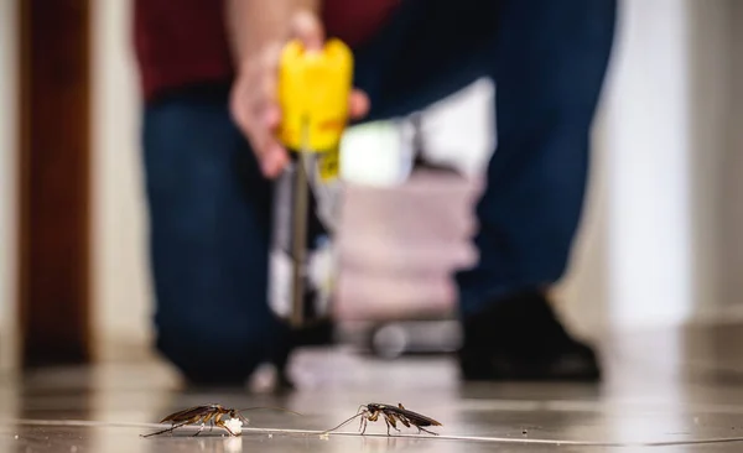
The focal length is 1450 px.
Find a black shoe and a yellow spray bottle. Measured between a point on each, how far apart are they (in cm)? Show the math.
Black shoe: pixel (523, 344), depth ≈ 159.0 cm
Yellow spray bottle: pixel (308, 178), depth ≈ 139.1 cm
Offset in the image plane ≈ 28.6 cm
Depth offset = 159.0 - 139.1 = 19.9 cm
Distance = √(offset in the image plane² + depth offset²) = √(28.6² + 19.9²) = 34.8 cm
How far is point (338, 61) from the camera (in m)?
1.357
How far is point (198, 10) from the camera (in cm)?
190.8
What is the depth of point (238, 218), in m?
1.902
